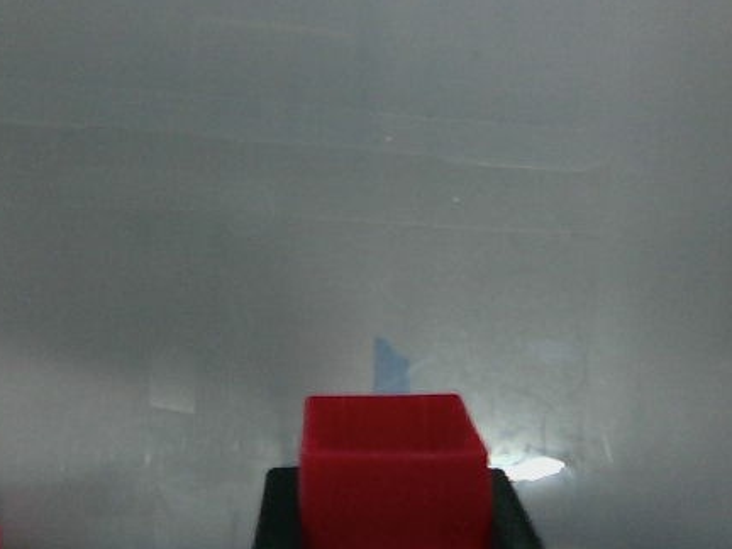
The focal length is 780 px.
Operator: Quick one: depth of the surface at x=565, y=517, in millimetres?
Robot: I'd estimate 232mm.
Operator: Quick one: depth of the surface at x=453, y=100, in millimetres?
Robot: I'd estimate 220mm.
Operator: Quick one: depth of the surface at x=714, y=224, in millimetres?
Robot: I'd estimate 232mm.
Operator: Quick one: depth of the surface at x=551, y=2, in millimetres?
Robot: I'd estimate 222mm.
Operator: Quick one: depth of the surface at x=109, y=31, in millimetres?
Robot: I'd estimate 208mm.
